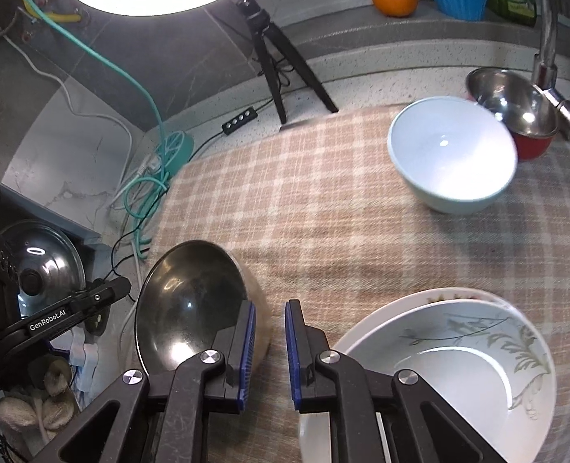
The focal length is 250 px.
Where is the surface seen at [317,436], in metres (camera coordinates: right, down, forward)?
(0.025, 0.139, 0.131)

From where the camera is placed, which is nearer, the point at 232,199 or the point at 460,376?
the point at 460,376

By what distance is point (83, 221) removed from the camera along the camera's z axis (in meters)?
0.415

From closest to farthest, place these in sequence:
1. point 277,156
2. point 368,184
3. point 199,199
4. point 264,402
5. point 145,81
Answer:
point 264,402 < point 368,184 < point 277,156 < point 199,199 < point 145,81

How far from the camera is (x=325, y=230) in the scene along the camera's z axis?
0.798ft

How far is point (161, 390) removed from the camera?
0.061 metres

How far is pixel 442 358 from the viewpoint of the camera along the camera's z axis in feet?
0.442

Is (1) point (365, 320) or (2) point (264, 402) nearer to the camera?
(1) point (365, 320)

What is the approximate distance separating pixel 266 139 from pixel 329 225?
0.565 ft

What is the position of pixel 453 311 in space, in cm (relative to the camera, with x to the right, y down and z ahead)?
(10.6, 4.8, 12.9)

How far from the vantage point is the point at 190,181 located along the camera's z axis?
1.250ft

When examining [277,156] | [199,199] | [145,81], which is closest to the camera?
[277,156]

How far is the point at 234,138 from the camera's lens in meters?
0.429

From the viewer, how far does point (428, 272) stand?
0.604 ft

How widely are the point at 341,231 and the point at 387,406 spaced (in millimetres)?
184

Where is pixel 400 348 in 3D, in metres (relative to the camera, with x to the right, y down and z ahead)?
(0.079, 0.078, 0.148)

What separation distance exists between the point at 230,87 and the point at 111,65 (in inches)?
9.39

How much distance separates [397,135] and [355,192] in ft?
0.246

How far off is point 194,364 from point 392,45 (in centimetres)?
44.9

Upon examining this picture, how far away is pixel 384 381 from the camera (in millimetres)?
69

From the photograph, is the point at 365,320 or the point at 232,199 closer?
the point at 365,320

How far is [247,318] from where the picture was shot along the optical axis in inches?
4.16

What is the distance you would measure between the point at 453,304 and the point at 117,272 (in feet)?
1.835
